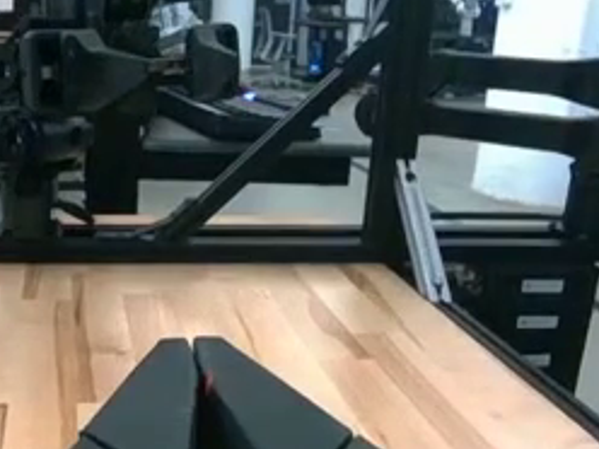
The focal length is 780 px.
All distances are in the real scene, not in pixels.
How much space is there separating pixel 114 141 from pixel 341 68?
0.410 metres

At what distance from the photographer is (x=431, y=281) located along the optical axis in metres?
0.759

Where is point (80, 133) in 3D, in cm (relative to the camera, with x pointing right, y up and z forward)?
(-20.8, 8.7, 72.5)

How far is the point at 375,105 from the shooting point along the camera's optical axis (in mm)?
824

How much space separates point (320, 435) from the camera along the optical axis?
77 millimetres

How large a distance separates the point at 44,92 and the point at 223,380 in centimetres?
52.4

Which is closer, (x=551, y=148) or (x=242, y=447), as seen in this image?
(x=242, y=447)

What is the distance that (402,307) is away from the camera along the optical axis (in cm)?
71.8

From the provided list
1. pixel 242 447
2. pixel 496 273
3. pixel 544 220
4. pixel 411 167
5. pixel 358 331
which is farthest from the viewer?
pixel 544 220

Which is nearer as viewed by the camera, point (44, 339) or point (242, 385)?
point (242, 385)

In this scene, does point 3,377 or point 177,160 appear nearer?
point 3,377

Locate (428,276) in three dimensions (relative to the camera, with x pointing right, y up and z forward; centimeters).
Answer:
(11.3, -4.8, 76.1)

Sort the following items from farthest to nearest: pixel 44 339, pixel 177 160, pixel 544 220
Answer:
pixel 177 160, pixel 544 220, pixel 44 339

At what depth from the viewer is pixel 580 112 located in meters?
0.870

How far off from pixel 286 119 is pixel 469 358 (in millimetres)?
292

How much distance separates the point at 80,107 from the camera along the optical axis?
568 mm

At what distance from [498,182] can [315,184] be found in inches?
153.06

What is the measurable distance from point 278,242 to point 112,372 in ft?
1.050

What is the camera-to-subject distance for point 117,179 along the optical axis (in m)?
1.090

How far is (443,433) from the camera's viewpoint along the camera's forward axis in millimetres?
509

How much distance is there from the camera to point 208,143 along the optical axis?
1.126 m

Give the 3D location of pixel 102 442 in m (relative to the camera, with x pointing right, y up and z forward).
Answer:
(-0.018, -0.020, 0.071)

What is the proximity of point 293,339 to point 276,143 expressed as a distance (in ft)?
0.761
